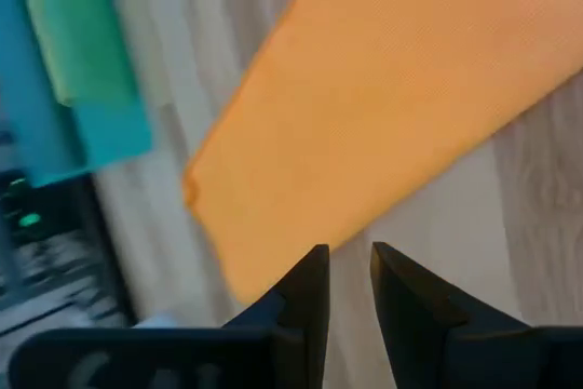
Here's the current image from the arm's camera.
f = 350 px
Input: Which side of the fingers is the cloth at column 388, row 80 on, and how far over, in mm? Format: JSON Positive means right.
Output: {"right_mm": 32}
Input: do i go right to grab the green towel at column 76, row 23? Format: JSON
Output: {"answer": false}
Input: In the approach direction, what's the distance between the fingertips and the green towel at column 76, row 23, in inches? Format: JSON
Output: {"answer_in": 9.7}
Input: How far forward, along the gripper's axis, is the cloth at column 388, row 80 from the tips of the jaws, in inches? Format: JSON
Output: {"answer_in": 4.6}
